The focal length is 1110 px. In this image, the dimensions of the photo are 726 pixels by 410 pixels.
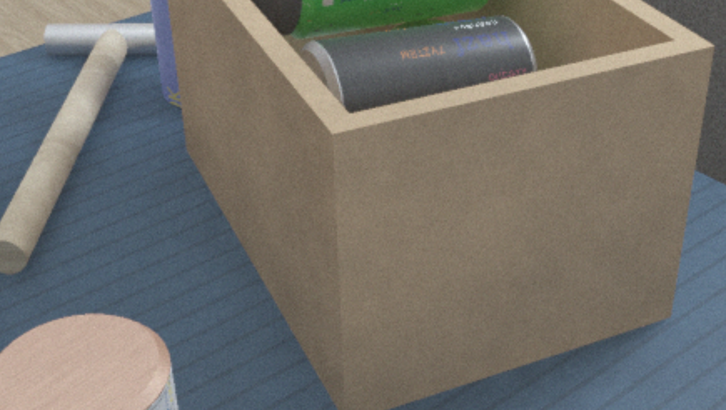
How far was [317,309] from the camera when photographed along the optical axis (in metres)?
0.566

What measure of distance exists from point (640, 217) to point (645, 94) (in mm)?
75

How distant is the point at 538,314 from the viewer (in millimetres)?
585

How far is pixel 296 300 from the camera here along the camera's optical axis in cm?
60.4

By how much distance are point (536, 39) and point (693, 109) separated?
0.142 meters

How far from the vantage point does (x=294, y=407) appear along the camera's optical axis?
0.579 m

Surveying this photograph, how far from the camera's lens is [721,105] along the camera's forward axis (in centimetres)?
104.0

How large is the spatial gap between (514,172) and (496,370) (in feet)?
0.407

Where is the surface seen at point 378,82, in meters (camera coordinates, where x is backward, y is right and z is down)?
(-0.568, 0.008, -0.063)

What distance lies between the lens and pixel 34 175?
72.7 cm

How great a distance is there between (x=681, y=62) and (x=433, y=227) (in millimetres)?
145

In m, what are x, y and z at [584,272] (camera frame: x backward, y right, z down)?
(-0.583, 0.117, 0.035)

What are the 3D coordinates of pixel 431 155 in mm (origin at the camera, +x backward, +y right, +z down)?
(-502, 31, -22)

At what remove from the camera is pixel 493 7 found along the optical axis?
0.713 meters

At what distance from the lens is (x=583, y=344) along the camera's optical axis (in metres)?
0.612

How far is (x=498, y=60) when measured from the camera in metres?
0.594
